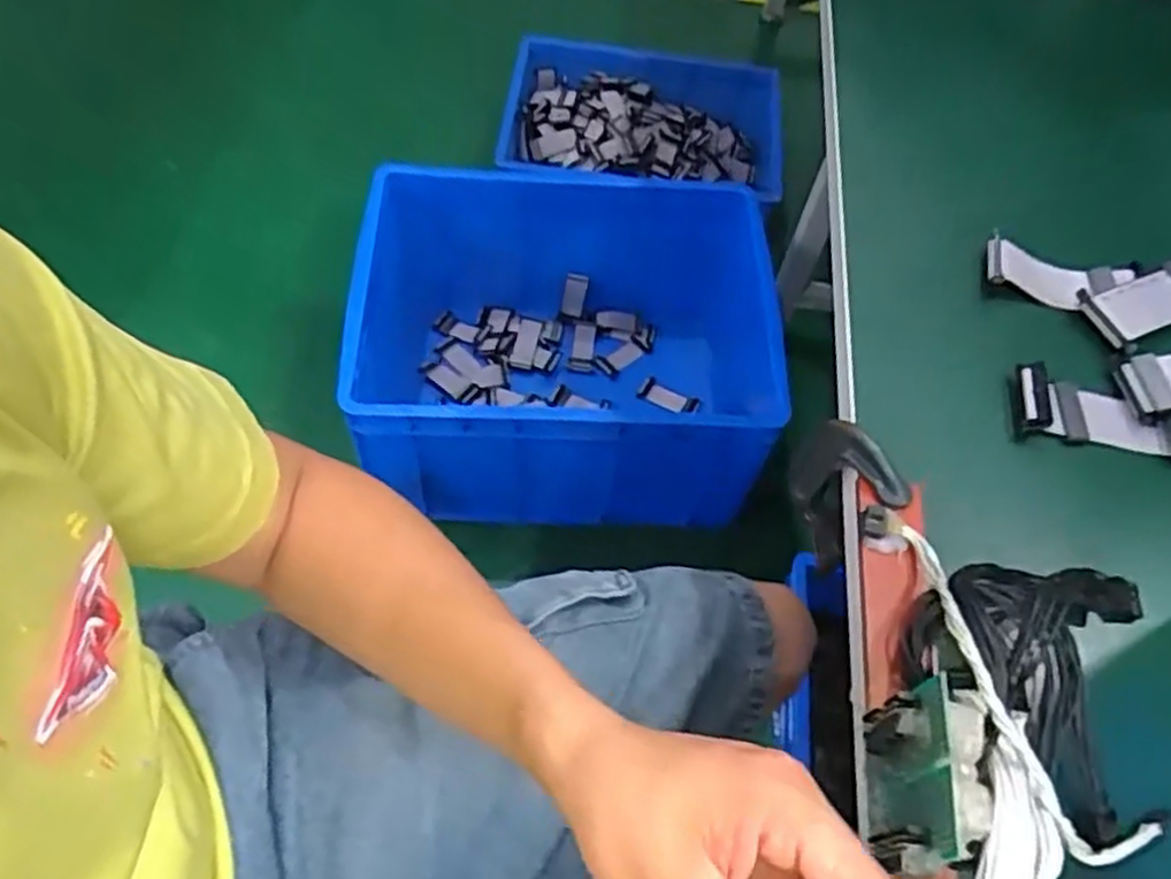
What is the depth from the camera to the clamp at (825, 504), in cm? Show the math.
Opposite edges: (817, 562), (909, 484)
Physical size across the view ~ 6.5 cm
Apparent size = sqrt((909 - 817)**2 + (562 - 484)**2) = 121 px
Focal length ~ 850 px
Depth = focal length * physical size / apparent size = 850 * 6.5 / 121 = 45.7 cm
